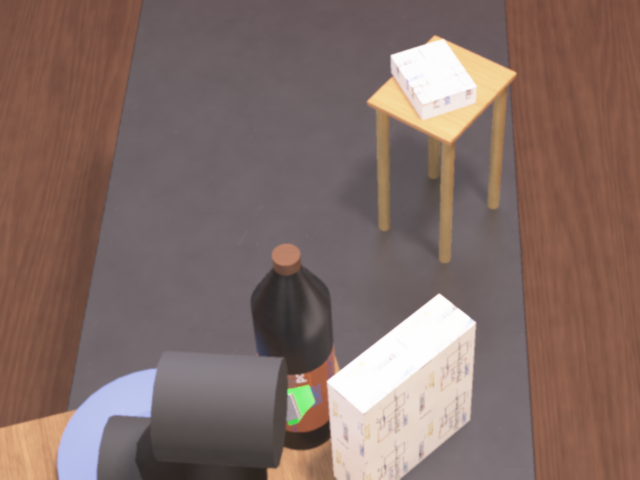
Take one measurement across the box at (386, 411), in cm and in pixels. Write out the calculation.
True size ≈ 20.2 cm
Opposite edges: (333, 453), (473, 344)
Size in pixels = √((473 - 333)² + (453 - 344)²) = 177 px
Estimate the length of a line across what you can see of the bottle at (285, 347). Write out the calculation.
True size ≈ 8.5 cm
Opposite edges: (257, 351), (333, 342)
Size in pixels = √((333 - 257)² + (351 - 342)²) = 77 px
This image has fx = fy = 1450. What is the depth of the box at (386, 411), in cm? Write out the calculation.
Distance from the camera = focal length · true size / size in pixels = 1450 · 20.2 / 177 = 165.5 cm
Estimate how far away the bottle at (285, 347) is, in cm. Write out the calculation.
Distance from the camera = focal length · true size / size in pixels = 1450 · 8.5 / 77 = 160.1 cm
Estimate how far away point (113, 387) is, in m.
1.783
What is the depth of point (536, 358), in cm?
295.7
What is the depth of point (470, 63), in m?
1.808
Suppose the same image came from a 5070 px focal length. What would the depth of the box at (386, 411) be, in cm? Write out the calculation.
Distance from the camera = focal length · true size / size in pixels = 5070 · 20.2 / 177 = 578.6 cm
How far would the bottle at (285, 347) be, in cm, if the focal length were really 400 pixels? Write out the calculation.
Distance from the camera = focal length · true size / size in pixels = 400 · 8.5 / 77 = 44.2 cm
